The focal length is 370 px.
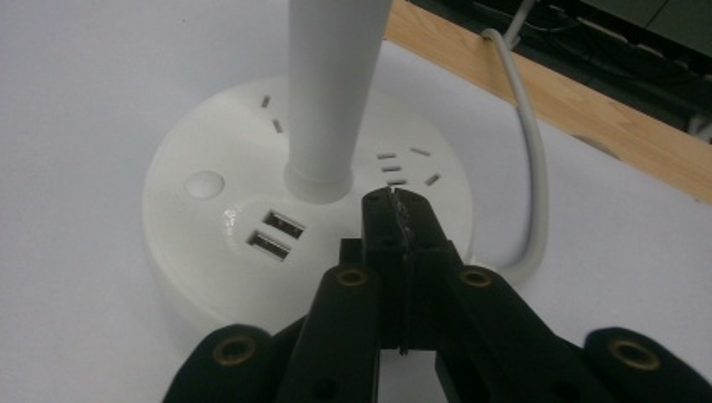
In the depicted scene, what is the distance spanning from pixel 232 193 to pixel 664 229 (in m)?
0.211

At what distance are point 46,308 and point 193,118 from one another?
80 mm

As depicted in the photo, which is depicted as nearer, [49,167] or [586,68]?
[49,167]

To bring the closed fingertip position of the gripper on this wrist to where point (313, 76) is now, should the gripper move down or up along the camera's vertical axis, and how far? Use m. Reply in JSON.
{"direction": "up", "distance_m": 0.037}

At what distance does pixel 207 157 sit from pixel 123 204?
0.047 meters

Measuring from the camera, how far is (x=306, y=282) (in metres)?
0.108

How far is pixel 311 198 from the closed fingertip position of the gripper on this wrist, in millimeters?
27

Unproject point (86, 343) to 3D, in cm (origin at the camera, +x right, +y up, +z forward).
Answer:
(-8.6, -4.6, 11.6)

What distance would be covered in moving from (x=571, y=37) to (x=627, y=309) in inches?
73.83

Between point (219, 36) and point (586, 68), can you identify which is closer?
point (219, 36)

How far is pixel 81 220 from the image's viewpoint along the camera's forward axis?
0.138 m

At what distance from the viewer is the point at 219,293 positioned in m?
0.103

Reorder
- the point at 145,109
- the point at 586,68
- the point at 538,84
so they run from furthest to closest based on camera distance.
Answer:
1. the point at 586,68
2. the point at 538,84
3. the point at 145,109

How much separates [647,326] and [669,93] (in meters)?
1.893

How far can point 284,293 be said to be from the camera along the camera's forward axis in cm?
10.6

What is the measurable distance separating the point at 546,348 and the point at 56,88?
222 mm

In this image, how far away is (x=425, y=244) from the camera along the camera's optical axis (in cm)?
8.0

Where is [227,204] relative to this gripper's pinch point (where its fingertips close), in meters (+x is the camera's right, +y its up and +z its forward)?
(-0.050, 0.006, 0.006)

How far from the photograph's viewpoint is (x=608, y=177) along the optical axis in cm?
20.2

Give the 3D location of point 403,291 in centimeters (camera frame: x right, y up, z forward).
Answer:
(1.0, -1.9, 7.7)

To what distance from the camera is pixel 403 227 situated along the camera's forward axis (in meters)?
0.086

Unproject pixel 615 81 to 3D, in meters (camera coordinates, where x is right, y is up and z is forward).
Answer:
(1.158, 0.533, 1.613)

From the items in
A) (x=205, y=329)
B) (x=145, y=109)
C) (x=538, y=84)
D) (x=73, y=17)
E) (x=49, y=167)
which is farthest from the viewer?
(x=538, y=84)

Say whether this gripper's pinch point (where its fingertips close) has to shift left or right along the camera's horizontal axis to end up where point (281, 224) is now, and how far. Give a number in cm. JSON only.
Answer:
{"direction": "left", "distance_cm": 3.3}

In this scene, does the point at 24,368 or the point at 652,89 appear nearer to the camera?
the point at 24,368

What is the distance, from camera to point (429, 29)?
299 mm

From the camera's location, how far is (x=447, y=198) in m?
0.135
